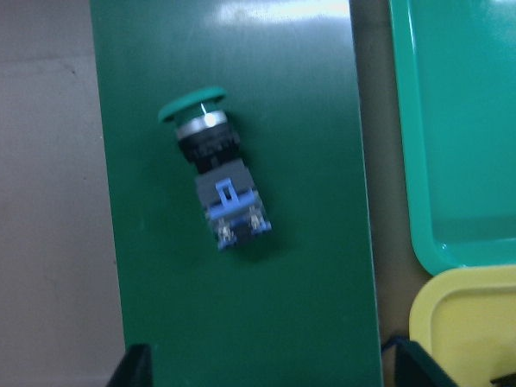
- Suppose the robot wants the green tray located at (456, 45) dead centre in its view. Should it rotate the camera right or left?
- Right.
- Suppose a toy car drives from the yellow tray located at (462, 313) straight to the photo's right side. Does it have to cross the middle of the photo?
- No.
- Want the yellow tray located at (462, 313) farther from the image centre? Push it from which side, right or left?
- Left.
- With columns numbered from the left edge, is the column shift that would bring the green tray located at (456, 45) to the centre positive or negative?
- Negative.
